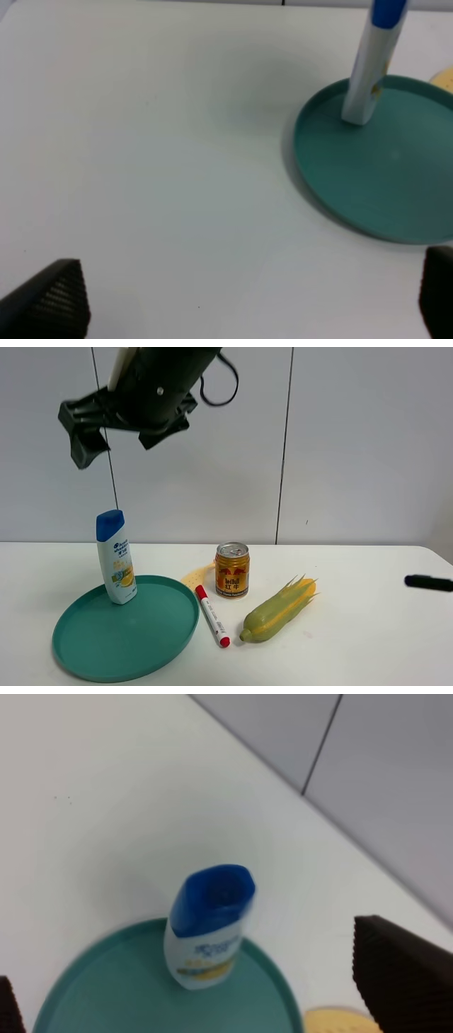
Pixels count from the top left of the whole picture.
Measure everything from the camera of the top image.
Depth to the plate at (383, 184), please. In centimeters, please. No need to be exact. approx. 41 cm
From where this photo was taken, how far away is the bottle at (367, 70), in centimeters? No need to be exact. approx. 40 cm
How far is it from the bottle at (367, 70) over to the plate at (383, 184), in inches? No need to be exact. approx. 5 in
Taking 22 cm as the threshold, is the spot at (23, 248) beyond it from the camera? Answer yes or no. yes
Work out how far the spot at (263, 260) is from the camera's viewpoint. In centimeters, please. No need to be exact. approx. 35 cm
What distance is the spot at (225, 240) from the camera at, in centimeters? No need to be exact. approx. 37 cm
